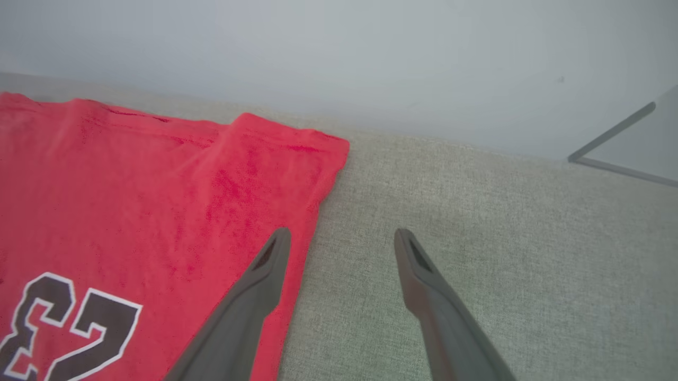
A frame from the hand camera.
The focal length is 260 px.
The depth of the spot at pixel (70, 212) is 201 millimetres.
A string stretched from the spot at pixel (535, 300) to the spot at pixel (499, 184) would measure 84 millimetres.
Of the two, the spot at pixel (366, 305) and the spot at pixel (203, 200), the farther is the spot at pixel (203, 200).
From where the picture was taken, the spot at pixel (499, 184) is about 202 millimetres away.
